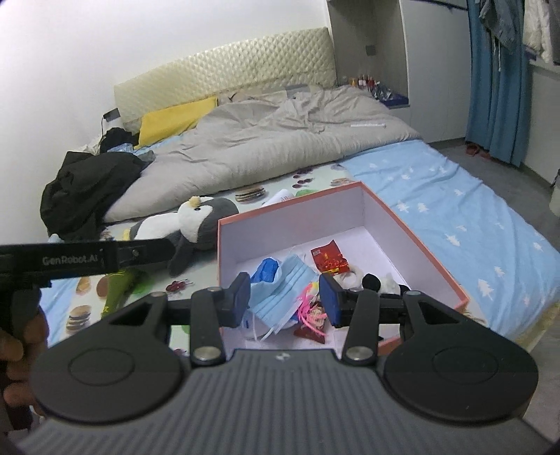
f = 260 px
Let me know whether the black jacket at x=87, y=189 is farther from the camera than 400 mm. Yes
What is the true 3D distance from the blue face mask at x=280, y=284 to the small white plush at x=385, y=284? It's about 17.2 cm.
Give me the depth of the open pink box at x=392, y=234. Maybe 44.1 cm.
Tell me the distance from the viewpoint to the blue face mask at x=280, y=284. The blue face mask at x=280, y=284 sits about 42.3 cm away.
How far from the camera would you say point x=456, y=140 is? Approximately 195.0 cm.
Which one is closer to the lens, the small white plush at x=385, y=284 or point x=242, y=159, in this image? The small white plush at x=385, y=284 is closest.
